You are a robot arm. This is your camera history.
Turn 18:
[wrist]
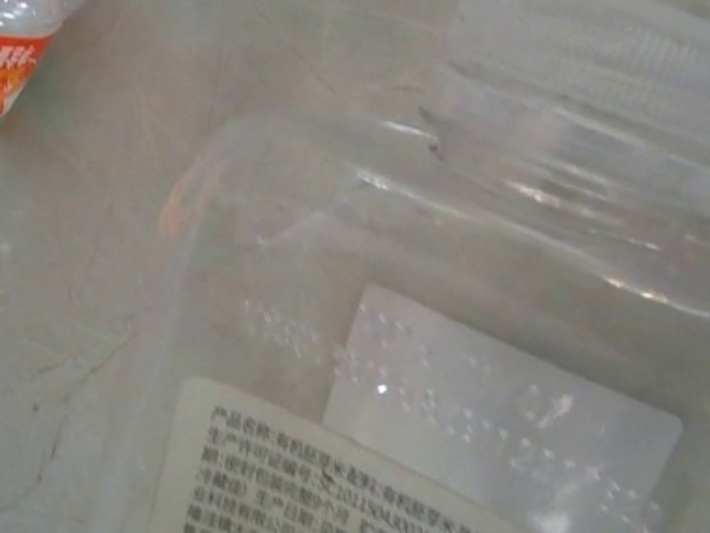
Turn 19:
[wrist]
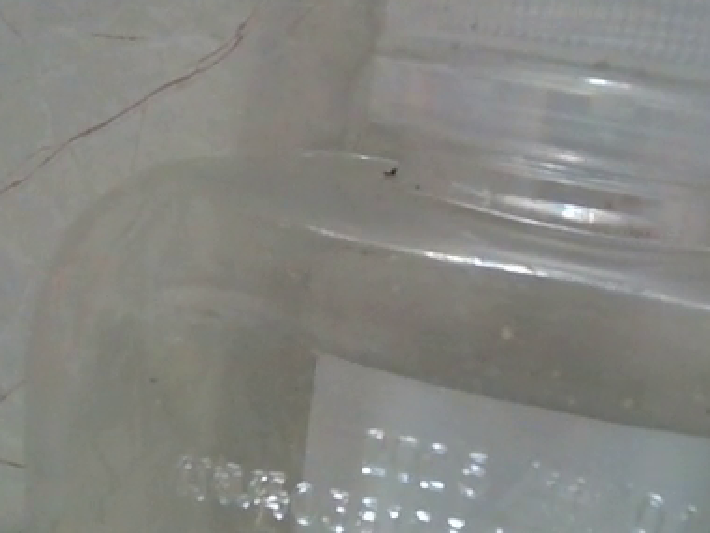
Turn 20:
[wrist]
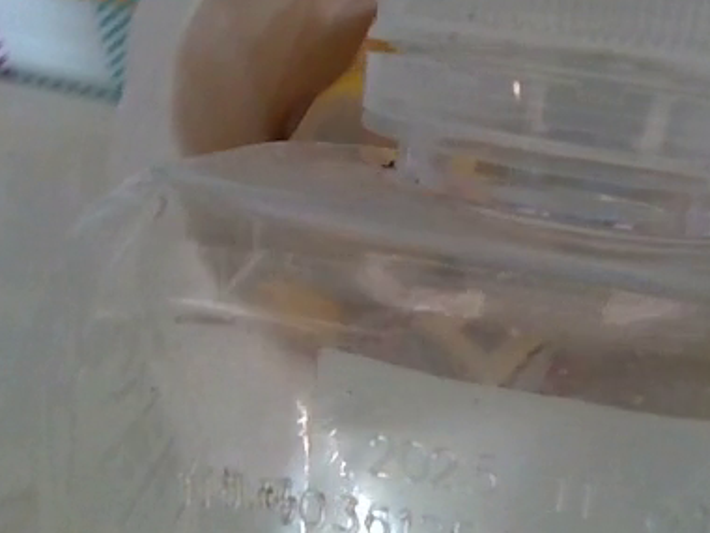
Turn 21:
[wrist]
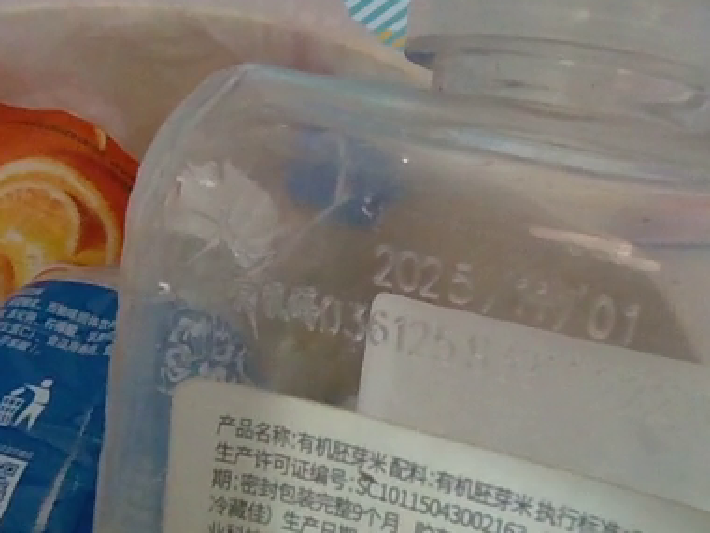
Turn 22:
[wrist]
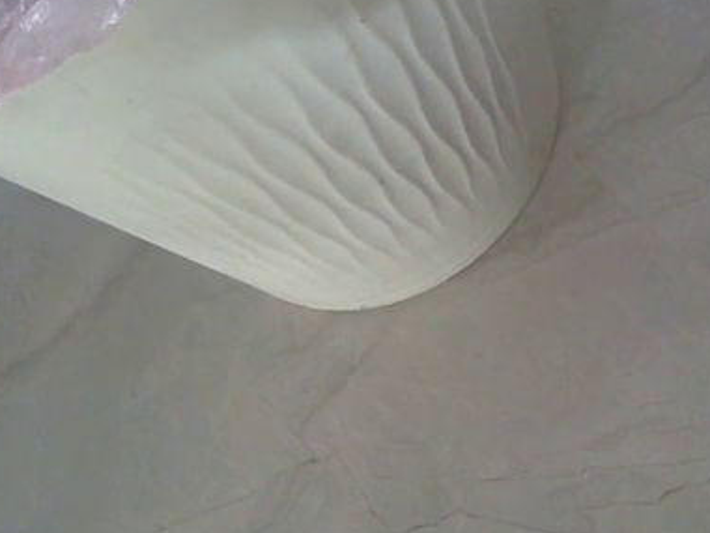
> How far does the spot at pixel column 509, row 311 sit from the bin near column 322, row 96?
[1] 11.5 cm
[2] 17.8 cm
2
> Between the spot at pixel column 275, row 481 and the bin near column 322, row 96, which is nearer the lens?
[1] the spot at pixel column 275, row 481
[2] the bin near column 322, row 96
2
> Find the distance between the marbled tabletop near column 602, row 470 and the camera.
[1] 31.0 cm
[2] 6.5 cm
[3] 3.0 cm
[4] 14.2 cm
1
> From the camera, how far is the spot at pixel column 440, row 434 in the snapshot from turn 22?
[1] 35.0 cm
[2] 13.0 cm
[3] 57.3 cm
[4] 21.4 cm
1
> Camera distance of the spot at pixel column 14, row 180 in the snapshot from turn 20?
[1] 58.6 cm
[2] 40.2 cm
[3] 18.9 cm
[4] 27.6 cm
1
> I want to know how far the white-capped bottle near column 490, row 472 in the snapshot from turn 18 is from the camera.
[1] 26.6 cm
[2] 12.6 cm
2
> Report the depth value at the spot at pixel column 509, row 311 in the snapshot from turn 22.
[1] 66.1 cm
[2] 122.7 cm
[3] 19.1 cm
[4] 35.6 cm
4
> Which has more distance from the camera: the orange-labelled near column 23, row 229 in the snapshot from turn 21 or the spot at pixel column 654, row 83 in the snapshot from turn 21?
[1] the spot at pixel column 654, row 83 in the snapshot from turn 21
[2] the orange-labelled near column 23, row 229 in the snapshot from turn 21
2
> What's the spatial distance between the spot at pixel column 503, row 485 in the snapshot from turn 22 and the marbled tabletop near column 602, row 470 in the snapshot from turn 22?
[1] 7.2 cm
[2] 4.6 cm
2
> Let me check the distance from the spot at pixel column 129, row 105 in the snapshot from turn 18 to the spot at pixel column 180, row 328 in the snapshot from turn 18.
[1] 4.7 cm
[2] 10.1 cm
1
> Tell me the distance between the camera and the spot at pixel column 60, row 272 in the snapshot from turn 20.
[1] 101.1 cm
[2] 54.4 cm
2
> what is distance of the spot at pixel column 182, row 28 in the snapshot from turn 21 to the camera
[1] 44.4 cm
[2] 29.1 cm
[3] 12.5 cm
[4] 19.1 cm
4
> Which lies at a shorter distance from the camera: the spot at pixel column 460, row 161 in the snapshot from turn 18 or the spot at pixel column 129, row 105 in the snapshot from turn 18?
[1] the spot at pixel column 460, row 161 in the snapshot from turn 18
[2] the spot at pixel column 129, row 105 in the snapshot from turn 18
1
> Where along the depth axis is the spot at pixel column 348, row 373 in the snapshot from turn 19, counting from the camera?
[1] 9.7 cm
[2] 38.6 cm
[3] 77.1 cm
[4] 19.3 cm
1
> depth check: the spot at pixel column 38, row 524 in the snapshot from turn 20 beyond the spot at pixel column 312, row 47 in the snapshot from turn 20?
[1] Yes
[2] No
1
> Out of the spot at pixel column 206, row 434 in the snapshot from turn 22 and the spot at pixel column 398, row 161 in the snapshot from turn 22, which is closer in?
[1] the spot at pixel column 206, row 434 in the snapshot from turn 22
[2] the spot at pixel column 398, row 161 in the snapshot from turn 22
2
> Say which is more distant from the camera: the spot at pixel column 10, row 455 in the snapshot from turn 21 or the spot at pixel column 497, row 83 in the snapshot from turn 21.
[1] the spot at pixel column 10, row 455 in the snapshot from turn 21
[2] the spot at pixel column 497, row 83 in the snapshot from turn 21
1
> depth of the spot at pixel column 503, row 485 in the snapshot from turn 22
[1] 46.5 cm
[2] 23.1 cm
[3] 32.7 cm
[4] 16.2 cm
3
